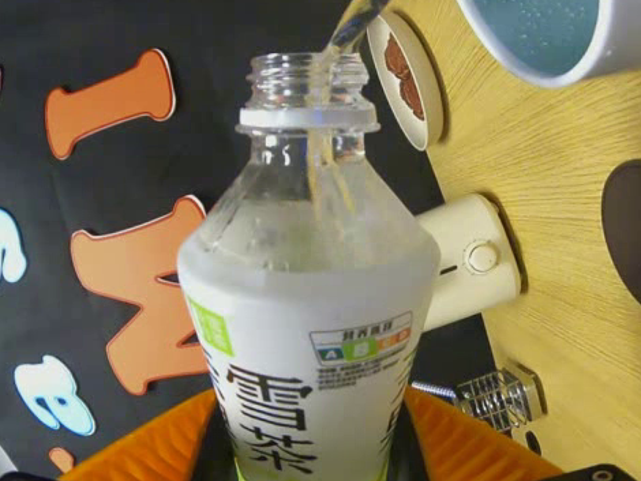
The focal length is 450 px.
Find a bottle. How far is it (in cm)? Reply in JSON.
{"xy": [308, 258], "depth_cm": 8.6}
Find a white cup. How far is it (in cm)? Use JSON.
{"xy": [623, 22], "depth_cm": 7.3}
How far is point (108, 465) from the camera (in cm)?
8.7
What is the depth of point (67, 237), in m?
0.774
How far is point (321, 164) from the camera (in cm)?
9.5
